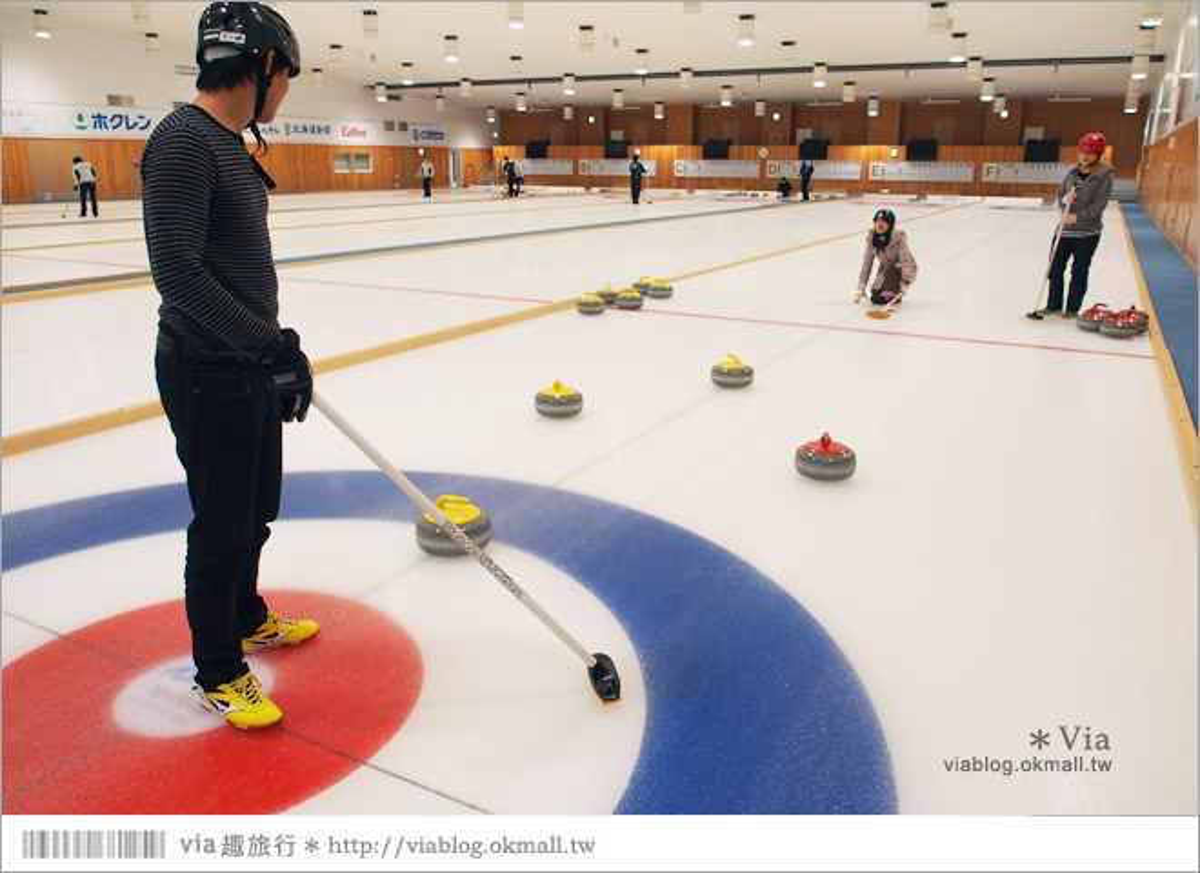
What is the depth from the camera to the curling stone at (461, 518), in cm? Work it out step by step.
Edge pixels: (414, 526), (492, 526)
Actual size across the line of sight ≈ 30.0 cm
Size in the image = 492 - 414 = 78 px
Focal length ≈ 860 px
Depth = focal length * actual size / size in the image = 860 * 30.0 / 78 = 330.8 cm
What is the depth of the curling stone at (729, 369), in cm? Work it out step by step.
Edge pixels: (710, 372), (754, 372)
Actual size across the line of sight ≈ 29.0 cm
Size in the image = 754 - 710 = 44 px
Depth = focal length * actual size / size in the image = 860 * 29.0 / 44 = 566.8 cm
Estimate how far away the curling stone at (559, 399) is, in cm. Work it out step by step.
Edge pixels: (534, 400), (584, 400)
Actual size across the line of sight ≈ 29.3 cm
Size in the image = 584 - 534 = 50 px
Depth = focal length * actual size / size in the image = 860 * 29.3 / 50 = 504.0 cm
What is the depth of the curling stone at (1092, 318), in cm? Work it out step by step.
Edge pixels: (1102, 303), (1084, 331)
Actual size across the line of sight ≈ 29.9 cm
Size in the image = sqrt((1102 - 1084)^2 + (331 - 303)^2) = 33 px
Depth = focal length * actual size / size in the image = 860 * 29.9 / 33 = 779.2 cm
